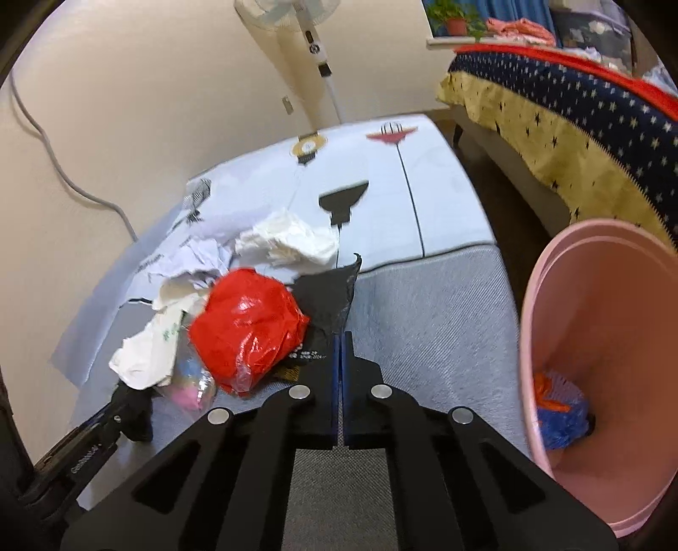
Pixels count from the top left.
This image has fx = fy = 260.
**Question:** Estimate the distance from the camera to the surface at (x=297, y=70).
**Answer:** about 104.4 cm

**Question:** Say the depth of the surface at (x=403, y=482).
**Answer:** about 4.4 cm

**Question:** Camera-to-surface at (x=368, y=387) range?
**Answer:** about 8.4 cm

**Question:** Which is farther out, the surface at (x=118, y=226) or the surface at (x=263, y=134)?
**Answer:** the surface at (x=263, y=134)

